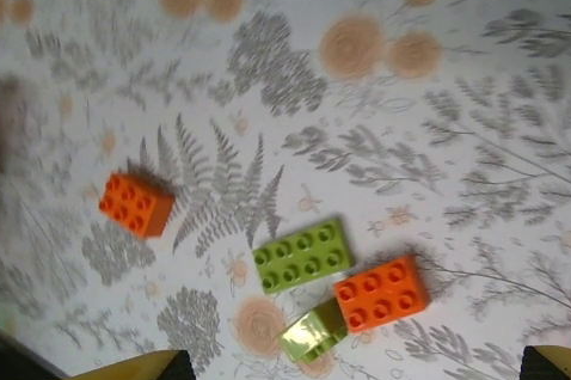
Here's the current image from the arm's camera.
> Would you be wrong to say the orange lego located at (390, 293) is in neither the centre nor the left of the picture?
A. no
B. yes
A. no
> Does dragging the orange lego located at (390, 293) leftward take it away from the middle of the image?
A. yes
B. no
B. no
